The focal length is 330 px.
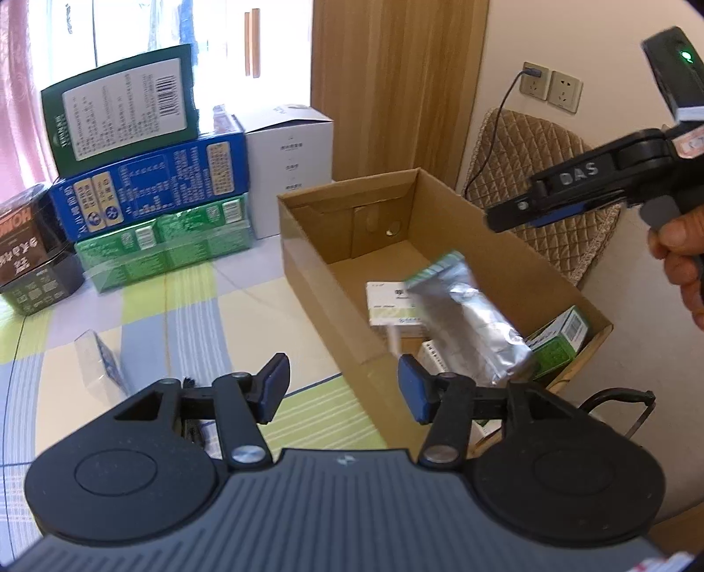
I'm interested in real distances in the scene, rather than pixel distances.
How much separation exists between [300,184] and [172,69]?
0.26 meters

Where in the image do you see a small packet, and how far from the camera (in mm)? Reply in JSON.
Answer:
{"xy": [99, 357], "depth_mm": 273}

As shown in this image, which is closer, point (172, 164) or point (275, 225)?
point (172, 164)

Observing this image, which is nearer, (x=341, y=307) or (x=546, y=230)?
(x=341, y=307)

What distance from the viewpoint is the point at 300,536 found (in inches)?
1.57

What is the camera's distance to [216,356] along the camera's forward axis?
0.35 m

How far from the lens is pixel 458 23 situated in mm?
591

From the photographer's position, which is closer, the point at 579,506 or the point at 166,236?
the point at 579,506

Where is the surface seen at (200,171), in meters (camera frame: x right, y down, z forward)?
(-0.189, -0.143, 0.382)

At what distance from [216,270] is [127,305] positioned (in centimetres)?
14.7

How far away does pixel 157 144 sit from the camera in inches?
13.05

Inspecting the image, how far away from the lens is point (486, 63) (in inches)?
27.12

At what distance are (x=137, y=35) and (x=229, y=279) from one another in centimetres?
170.7

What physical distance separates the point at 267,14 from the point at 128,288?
72.7 centimetres

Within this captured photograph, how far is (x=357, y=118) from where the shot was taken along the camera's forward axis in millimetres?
656

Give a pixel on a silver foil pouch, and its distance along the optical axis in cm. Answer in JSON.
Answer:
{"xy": [467, 321], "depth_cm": 32.4}

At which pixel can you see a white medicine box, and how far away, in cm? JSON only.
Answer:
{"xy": [387, 303], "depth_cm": 39.4}

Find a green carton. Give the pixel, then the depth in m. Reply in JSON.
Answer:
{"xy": [559, 343], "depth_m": 0.248}

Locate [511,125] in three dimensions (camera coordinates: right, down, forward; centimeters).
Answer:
(40.4, -38.2, 66.5)

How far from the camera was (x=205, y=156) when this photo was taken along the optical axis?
1.225 feet

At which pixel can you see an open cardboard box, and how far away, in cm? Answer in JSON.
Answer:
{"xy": [308, 246], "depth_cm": 30.5}

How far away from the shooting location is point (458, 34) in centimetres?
61.3
